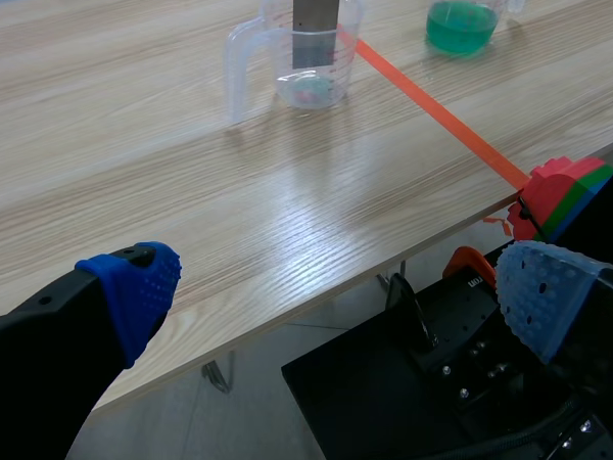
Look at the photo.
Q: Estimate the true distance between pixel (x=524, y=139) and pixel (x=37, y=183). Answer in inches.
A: 17.6 in
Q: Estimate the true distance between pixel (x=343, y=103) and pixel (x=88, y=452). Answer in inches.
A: 35.5 in
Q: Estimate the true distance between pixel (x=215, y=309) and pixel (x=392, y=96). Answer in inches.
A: 11.2 in
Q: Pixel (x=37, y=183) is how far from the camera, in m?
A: 0.353 m
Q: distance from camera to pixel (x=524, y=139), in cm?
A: 37.9 cm
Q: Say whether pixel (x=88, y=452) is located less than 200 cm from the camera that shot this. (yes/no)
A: Yes
